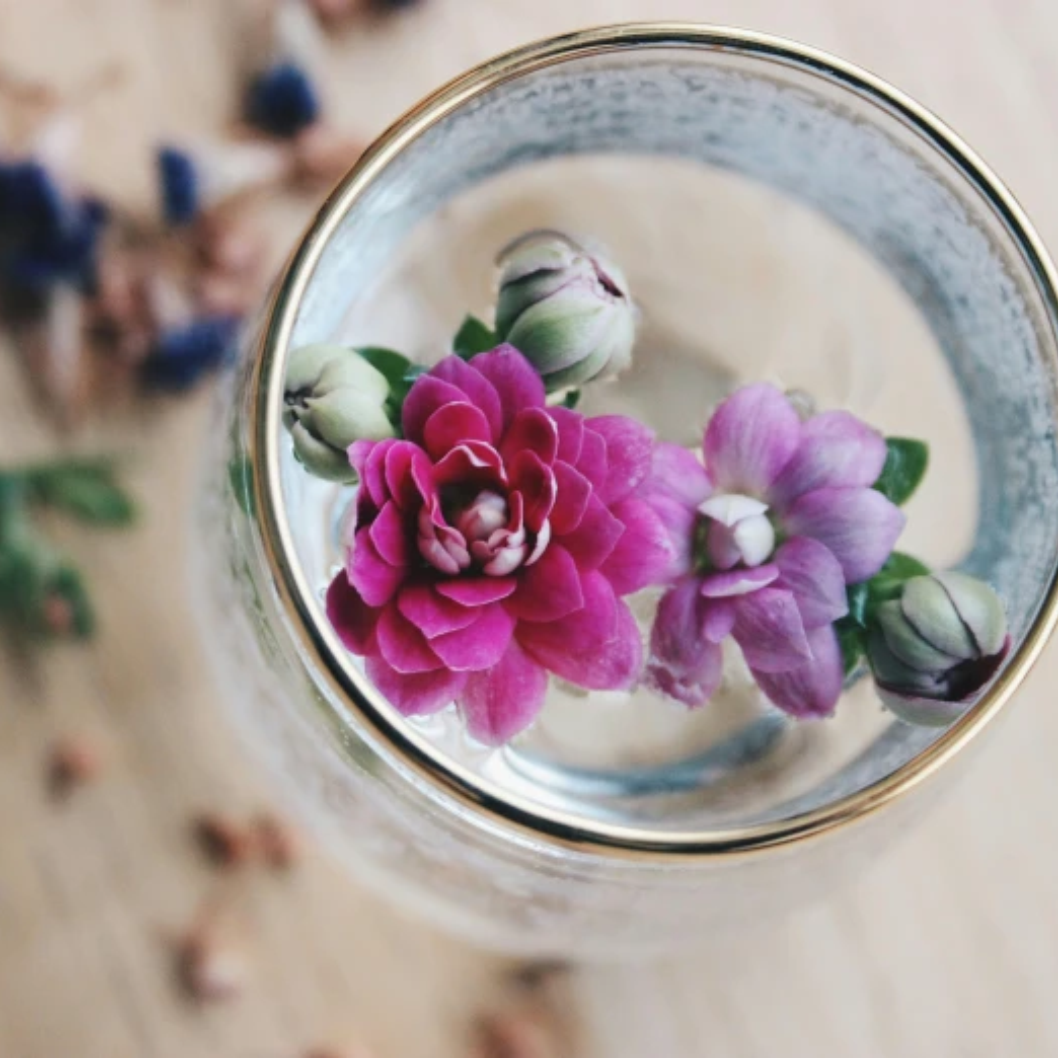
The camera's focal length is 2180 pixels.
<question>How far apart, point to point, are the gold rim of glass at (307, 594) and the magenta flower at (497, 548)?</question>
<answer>12 mm</answer>
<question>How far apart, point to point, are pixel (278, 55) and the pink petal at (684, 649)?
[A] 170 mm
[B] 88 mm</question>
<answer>B</answer>
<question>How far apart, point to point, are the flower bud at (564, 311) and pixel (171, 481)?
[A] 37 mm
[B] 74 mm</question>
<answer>B</answer>
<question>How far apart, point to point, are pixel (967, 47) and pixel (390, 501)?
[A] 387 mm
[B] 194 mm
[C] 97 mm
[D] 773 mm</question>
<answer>C</answer>
